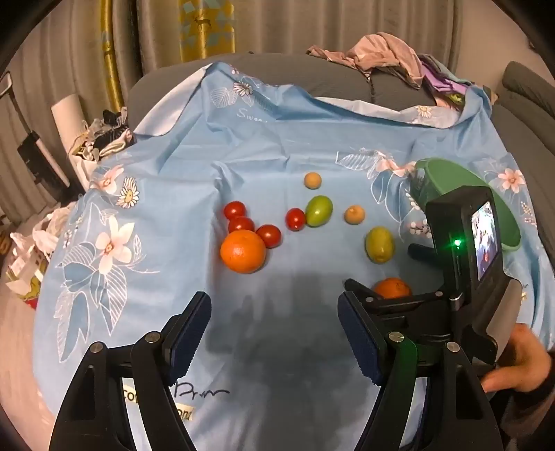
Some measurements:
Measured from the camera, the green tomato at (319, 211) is 256 millimeters away.
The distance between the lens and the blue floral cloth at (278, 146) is 353 millimeters.
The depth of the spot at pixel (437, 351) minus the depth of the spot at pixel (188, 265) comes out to -161 millimeters.
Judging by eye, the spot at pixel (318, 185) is 317 millimeters from the camera.
